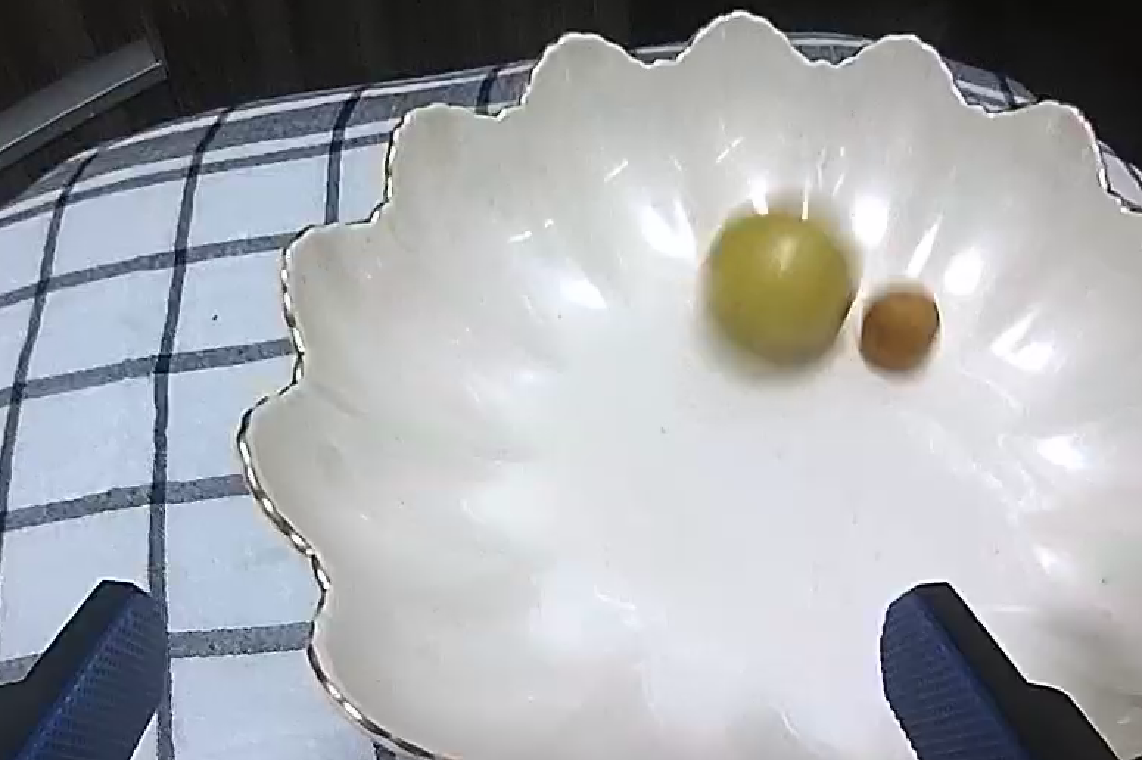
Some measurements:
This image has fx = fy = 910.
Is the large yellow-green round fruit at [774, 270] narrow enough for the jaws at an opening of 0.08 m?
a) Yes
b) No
a) Yes
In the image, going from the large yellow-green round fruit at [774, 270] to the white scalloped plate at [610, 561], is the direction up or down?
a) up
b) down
b) down
